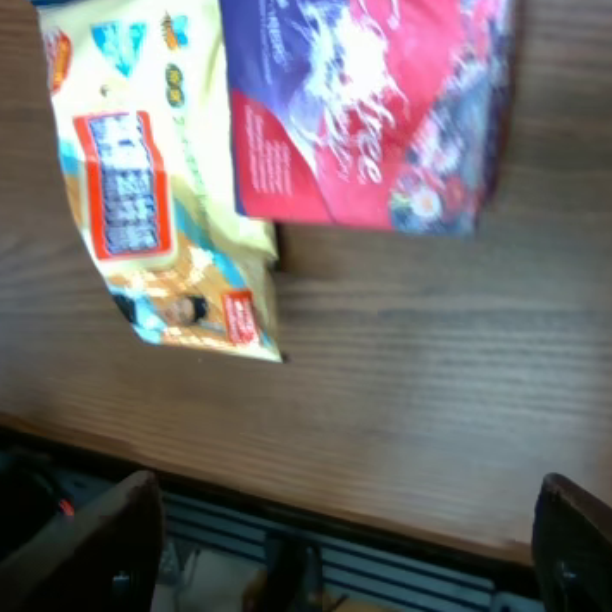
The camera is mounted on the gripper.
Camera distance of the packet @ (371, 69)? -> 224mm
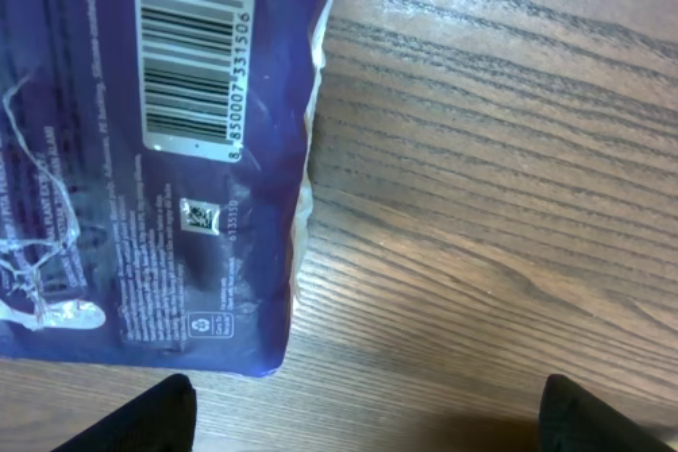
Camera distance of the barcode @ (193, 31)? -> 74mm
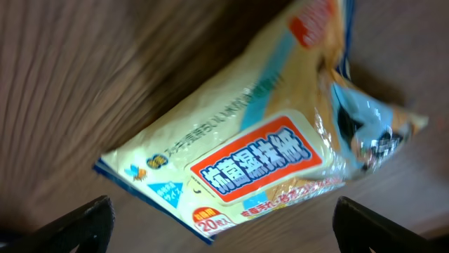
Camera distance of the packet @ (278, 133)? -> 132mm
